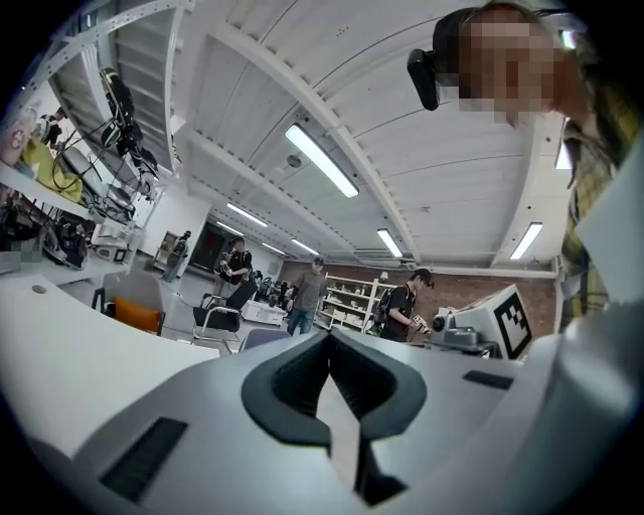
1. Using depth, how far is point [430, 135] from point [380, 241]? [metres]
2.90 m.
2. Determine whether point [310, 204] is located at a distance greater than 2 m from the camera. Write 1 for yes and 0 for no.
1
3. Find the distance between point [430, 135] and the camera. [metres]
1.18 m.
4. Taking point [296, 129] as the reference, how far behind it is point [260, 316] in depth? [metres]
1.98 m.
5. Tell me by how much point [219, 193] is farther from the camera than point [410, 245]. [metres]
0.54 m.
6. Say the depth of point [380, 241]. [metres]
3.91 m.
